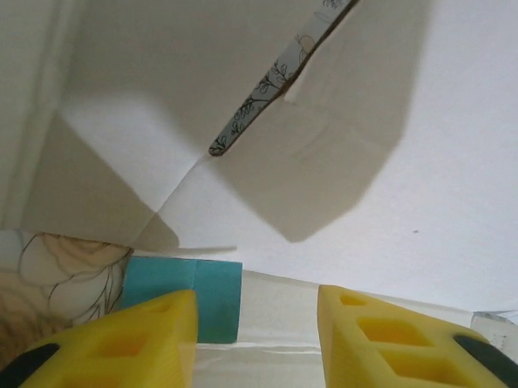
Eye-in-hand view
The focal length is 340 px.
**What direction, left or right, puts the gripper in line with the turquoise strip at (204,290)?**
Left for the turquoise strip at (204,290).

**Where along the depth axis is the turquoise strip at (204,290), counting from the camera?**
I'd estimate 3.8 inches.

